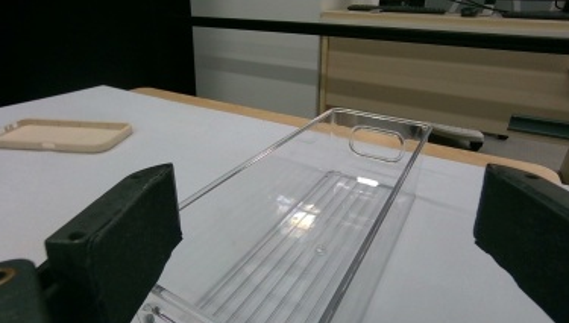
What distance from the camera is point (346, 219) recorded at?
0.931 ft

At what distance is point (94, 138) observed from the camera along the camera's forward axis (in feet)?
1.463

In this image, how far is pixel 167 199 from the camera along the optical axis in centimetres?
9.0

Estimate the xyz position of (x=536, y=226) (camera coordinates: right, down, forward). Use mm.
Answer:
(56, 15, 71)

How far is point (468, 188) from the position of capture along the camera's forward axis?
33.2 centimetres

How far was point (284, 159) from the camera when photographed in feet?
0.876

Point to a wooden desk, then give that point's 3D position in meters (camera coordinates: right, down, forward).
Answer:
(462, 65), at (0.688, -0.370, 1.239)

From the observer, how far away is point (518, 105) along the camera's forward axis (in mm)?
1195

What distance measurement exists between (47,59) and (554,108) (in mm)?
1878

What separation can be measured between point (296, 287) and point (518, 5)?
5.802ft

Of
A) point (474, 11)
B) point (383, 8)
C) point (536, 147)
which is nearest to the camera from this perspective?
point (474, 11)

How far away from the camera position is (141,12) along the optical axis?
1.486 meters

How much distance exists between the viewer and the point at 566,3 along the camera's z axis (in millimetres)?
1272

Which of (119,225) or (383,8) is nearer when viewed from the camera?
(119,225)

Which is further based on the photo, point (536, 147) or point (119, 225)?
point (536, 147)

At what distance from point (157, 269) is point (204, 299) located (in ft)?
0.458

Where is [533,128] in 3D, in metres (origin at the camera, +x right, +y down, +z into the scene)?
(0.940, -0.125, 1.198)

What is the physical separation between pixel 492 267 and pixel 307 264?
0.440 ft

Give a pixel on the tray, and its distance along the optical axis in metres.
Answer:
(333, 231), 0.269 metres
